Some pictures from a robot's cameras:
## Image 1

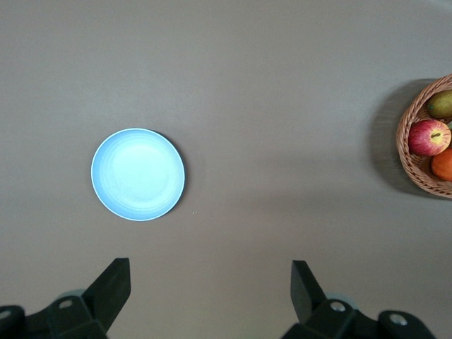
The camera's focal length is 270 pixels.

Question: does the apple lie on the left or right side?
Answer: Right.

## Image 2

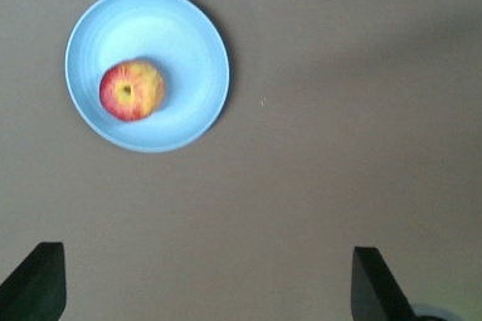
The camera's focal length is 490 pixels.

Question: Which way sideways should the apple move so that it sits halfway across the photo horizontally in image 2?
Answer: Right.

